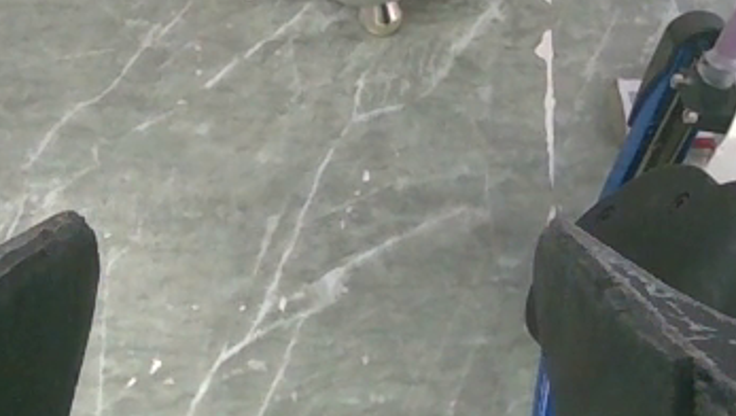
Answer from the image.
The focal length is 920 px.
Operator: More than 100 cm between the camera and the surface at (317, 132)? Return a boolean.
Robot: False
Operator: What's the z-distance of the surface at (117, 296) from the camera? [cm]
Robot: 46 cm or so.
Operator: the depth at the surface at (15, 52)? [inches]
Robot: Roughly 20 in from the viewpoint.
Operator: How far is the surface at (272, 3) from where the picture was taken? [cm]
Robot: Estimated at 53 cm.
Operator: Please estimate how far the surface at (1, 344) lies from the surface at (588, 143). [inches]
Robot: Close to 17 in.
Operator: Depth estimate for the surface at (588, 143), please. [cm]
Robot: Estimated at 51 cm.
